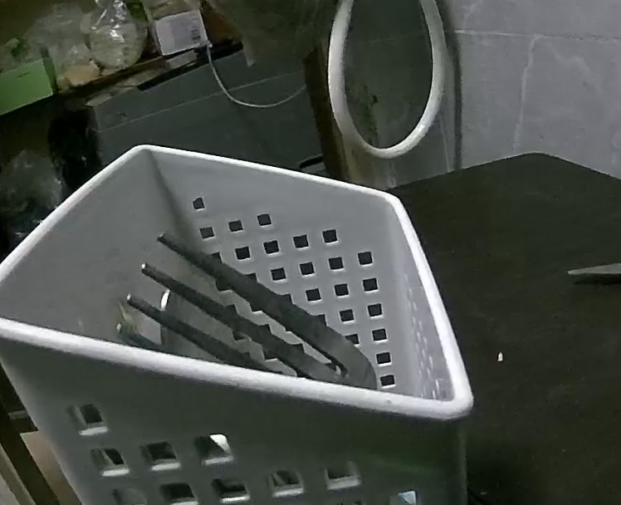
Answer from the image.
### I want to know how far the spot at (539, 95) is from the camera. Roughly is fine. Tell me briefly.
The range from the camera to the spot at (539, 95) is 67 centimeters.

